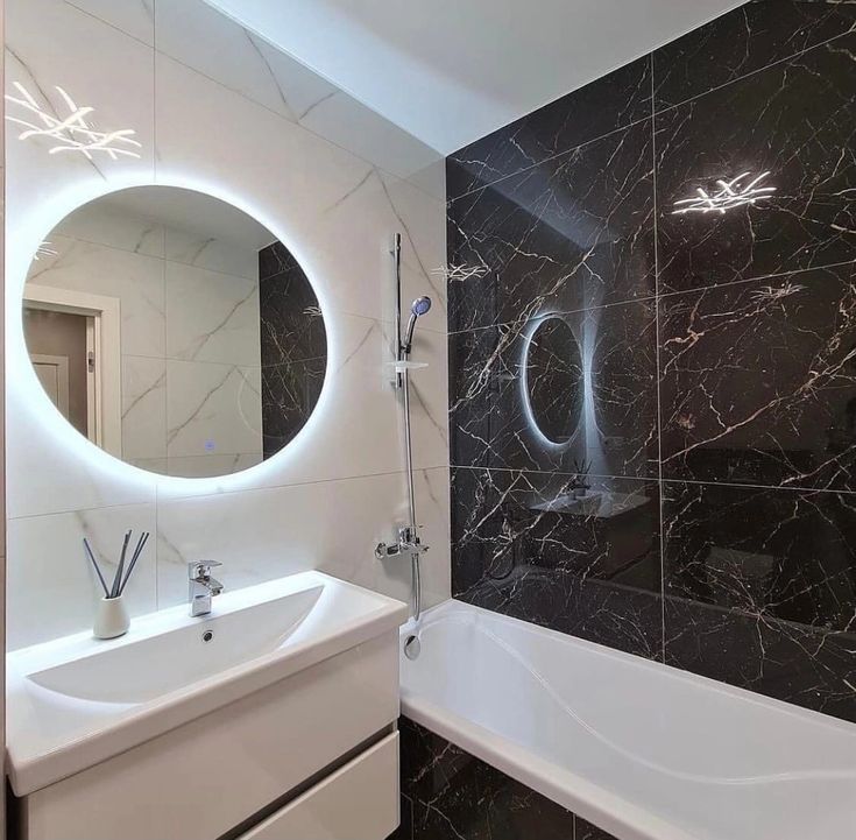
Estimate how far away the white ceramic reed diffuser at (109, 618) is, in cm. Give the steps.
Endpoints: (111, 597), (111, 639)
True size: about 10.3 cm
Size in pixels = 639 - 597 = 42 px
Focal length: about 480 px
Depth = focal length * true size / size in pixels = 480 * 10.3 / 42 = 117.7 cm
